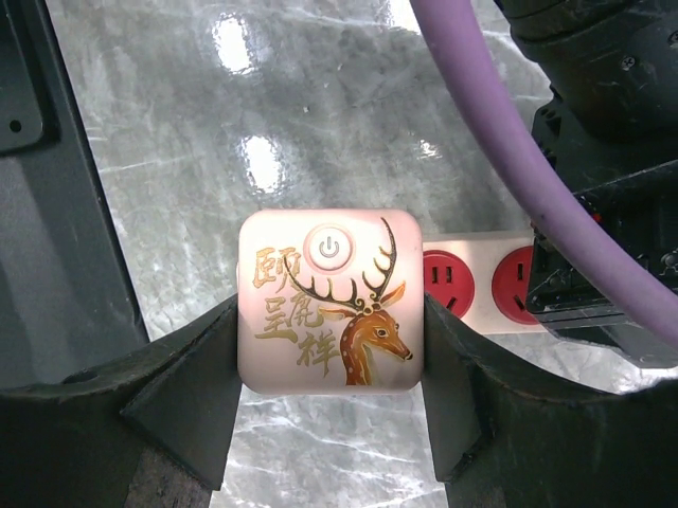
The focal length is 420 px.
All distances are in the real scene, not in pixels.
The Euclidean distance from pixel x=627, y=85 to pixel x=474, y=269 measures 10.4 cm.
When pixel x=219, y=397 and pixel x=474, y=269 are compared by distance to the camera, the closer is pixel x=219, y=397.
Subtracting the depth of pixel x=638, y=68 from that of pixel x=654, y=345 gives 5.2 cm.
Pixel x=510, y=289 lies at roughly 19.1 cm from the camera.
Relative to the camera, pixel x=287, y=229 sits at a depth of 12.0 cm.
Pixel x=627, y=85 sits 10.1 cm from the camera.
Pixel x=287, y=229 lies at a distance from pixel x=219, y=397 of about 5.1 cm.
